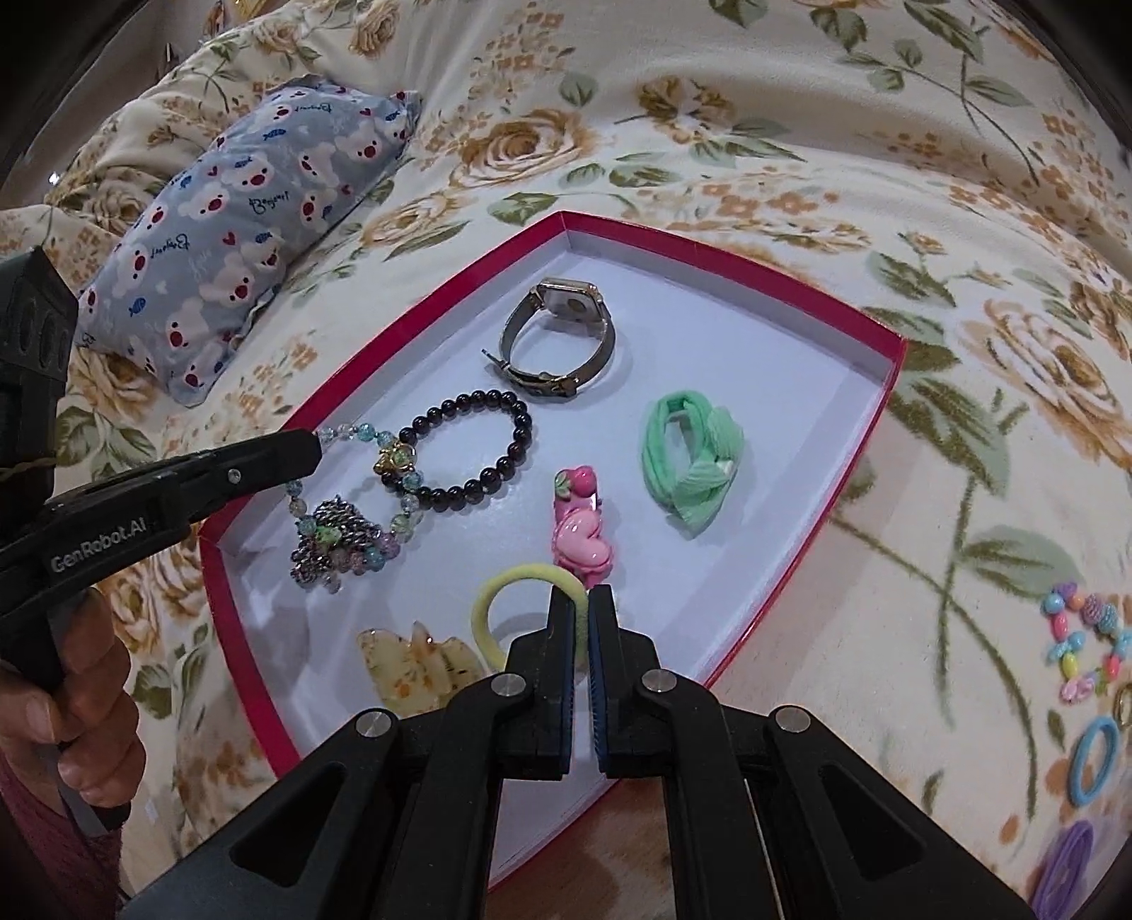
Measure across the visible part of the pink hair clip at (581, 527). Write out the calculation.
Real span ≈ 1.8 cm
Opposite edges: (552, 534), (603, 522)
Span in pixels = √((603 - 552)² + (534 - 522)²) = 52 px
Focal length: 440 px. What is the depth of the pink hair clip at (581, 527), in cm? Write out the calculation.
Distance = focal length × real span / span in pixels = 440 × 1.8 / 52 = 15.2 cm
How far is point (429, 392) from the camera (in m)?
0.21
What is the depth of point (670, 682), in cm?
7.8
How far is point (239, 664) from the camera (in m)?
0.13
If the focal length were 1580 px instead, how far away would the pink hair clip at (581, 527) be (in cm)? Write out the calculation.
Distance = focal length × real span / span in pixels = 1580 × 1.8 / 52 = 54.7 cm
